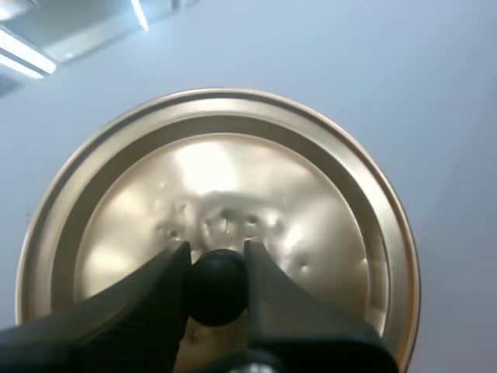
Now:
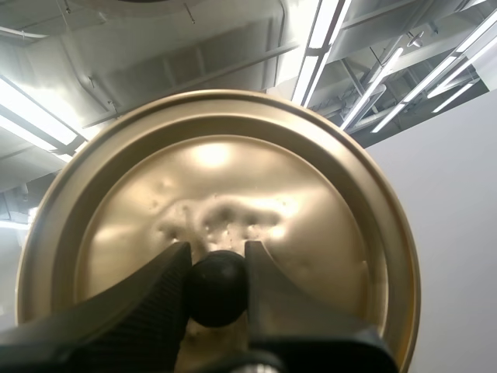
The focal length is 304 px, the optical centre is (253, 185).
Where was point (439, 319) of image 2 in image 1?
[377, 162]
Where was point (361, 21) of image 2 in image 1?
out of view
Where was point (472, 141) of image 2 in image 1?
out of view
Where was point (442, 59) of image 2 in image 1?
out of view
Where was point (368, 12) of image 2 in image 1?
out of view
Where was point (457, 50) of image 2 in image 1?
out of view
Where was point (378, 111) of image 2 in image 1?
out of view
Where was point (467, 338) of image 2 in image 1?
[401, 178]
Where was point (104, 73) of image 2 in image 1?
out of view
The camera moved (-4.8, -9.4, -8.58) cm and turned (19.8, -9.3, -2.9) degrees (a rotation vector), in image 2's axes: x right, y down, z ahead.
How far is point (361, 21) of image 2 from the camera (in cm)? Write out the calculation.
Same point in image 1: out of view, so can't triangulate
Depth by eye ≈ 238.7 cm
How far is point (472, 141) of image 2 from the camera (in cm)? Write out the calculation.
Same point in image 1: out of view, so can't triangulate
Depth by eye ≈ 57.3 cm
